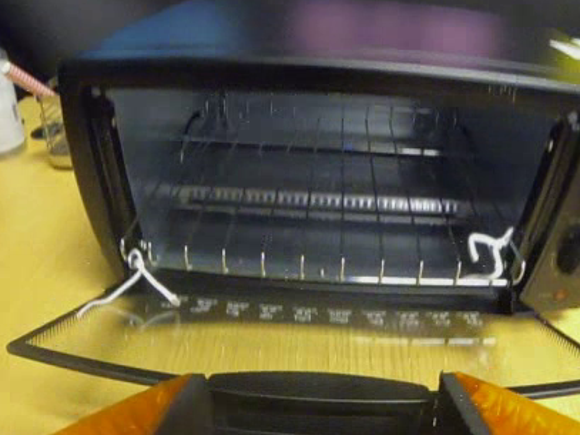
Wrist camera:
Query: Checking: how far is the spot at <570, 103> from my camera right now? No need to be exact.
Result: It's roughly 179 mm from the lens.
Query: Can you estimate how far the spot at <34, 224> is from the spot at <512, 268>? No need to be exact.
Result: About 380 mm, straight-line.
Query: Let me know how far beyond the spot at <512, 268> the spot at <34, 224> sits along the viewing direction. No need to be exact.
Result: That's about 116 mm.
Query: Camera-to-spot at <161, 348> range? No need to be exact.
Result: It's roughly 266 mm from the lens.
